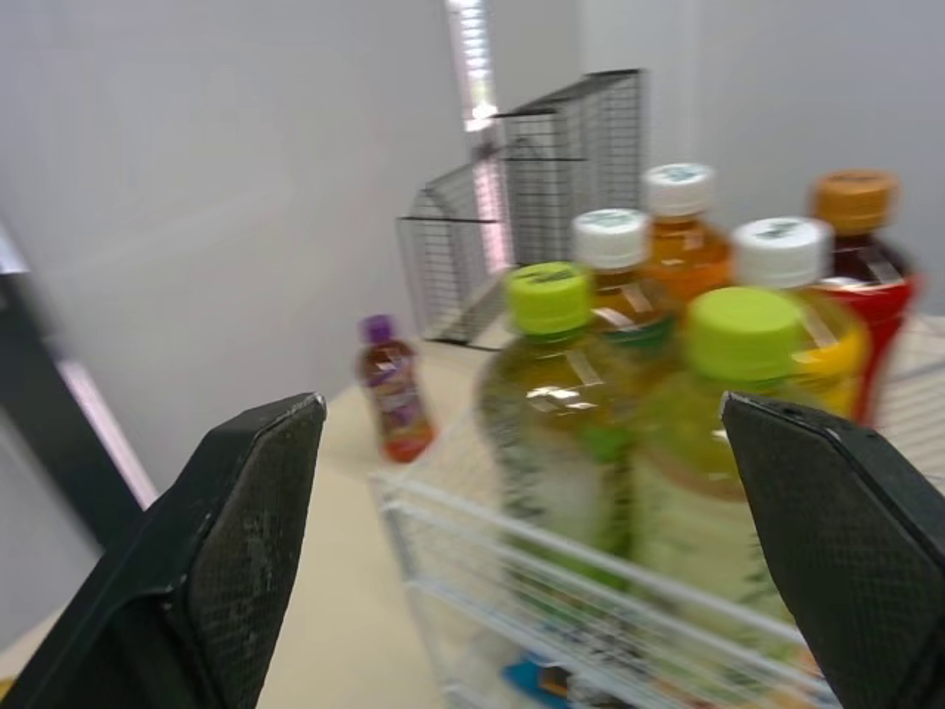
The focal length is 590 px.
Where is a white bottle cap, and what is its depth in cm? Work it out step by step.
Location: (612, 237)
Edges: (575, 239), (648, 239)
Span in the image = 648 - 575 = 73 px
Real span ~ 3.0 cm
Depth = focal length * real span / span in the image = 590 * 3.0 / 73 = 24.2 cm
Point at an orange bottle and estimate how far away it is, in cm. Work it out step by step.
Location: (690, 250)
Edges: (685, 164), (688, 301)
Span in the image = sqrt((688 - 685)**2 + (301 - 164)**2) = 137 px
Real span ~ 6.7 cm
Depth = focal length * real span / span in the image = 590 * 6.7 / 137 = 28.9 cm
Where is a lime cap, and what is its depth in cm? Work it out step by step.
Location: (550, 294)
Edges: (509, 304), (591, 292)
Span in the image = sqrt((591 - 509)**2 + (304 - 292)**2) = 83 px
Real span ~ 2.8 cm
Depth = focal length * real span / span in the image = 590 * 2.8 / 83 = 19.9 cm
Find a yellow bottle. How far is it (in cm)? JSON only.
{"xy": [783, 251], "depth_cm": 20.2}
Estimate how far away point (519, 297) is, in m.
0.201
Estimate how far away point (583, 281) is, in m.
0.197
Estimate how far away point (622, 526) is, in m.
0.221
